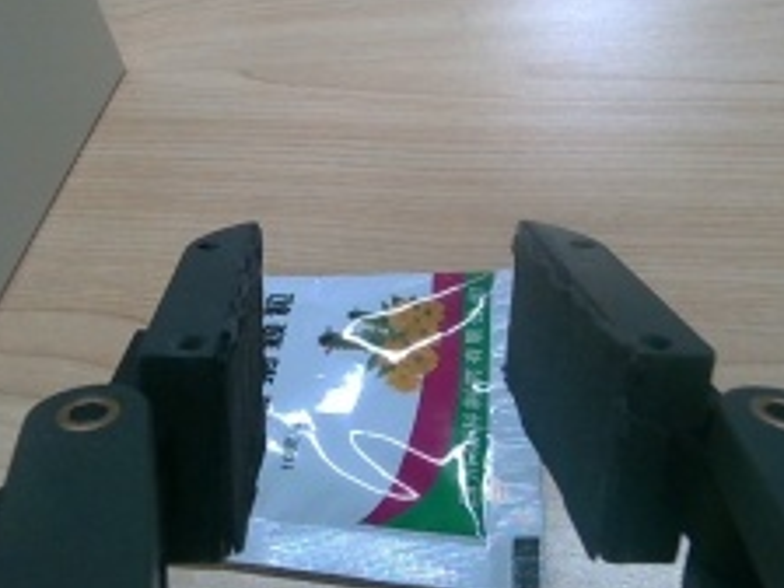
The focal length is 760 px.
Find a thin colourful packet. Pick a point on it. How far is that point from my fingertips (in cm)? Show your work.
Where the fingertips would meet: pixel (384, 285), depth ≈ 11.2 cm
Thin colourful packet: pixel (400, 477), depth ≈ 15.1 cm
Forward = object depth - fingertip depth = 15.1 - 11.2 = 3.9 cm
Right of the fingertips ≈ 0.6 cm
Down from the fingertips ≈ 4.0 cm
Distance = sqrt(forward^2 + right^2 + down^2) = sqrt(3.9^2 + 0.6^2 + 4.0^2) = 5.6 cm
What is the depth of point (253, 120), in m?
0.24
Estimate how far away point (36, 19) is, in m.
0.22
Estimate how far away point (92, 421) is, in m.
0.07
